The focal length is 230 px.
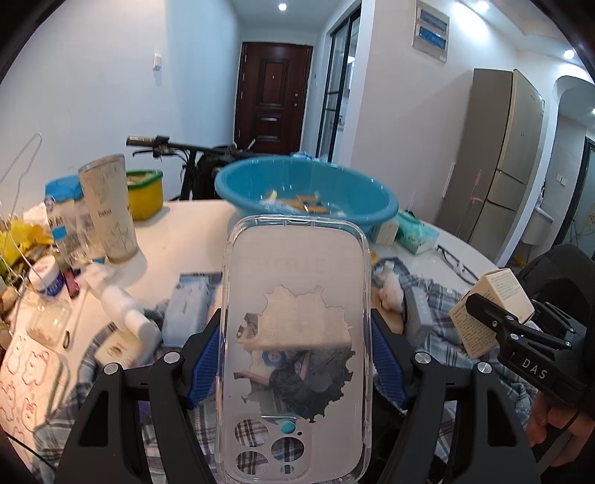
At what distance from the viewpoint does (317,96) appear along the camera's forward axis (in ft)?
8.960

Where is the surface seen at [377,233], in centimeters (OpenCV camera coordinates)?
(15.7, -3.4, 43.0)

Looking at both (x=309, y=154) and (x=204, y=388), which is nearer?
(x=204, y=388)

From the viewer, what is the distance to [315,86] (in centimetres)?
281.5

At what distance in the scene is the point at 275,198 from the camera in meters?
0.422

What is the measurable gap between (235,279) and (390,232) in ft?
1.258

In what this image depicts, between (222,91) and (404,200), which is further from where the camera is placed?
(222,91)

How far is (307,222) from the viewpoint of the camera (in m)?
0.129

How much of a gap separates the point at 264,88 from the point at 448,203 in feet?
10.946

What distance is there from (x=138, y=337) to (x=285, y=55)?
4.242 metres

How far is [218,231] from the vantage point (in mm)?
410

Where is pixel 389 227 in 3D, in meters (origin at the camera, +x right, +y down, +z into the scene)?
(0.180, -0.047, 0.417)

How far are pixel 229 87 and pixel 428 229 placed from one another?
3319mm

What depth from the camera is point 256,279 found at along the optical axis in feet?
0.367

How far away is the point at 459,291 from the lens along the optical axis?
343mm

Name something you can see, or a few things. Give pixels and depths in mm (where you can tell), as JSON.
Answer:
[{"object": "box", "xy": [502, 293]}, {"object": "tall tube", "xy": [110, 208], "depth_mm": 246}, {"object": "yellow tub", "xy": [145, 190], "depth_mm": 379}, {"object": "blue basin", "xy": [308, 190], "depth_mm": 551}, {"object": "clear phone case", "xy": [293, 298]}]

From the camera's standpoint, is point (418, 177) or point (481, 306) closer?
point (481, 306)

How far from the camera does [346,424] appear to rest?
0.082m
